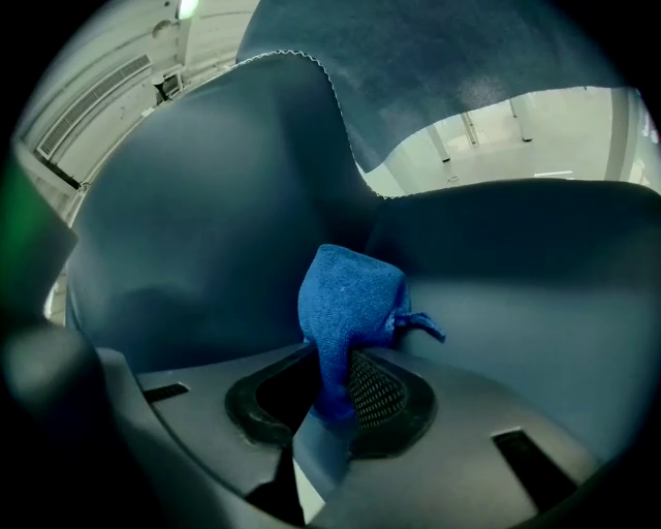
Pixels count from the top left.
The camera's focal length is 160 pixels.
[INFO] the cloth near (346, 305) depth estimate: 0.102 m
[INFO] nearer the camera, the point at (455, 341) or the point at (206, 209): The point at (455, 341)
[INFO] the cloth near (346, 305) → the point at (312, 305) length: 0.024 m
[INFO] depth of the point at (310, 335): 0.102 m
[INFO] the point at (235, 231) observed depth: 0.127 m
[INFO] the point at (343, 270) z-depth: 0.118 m
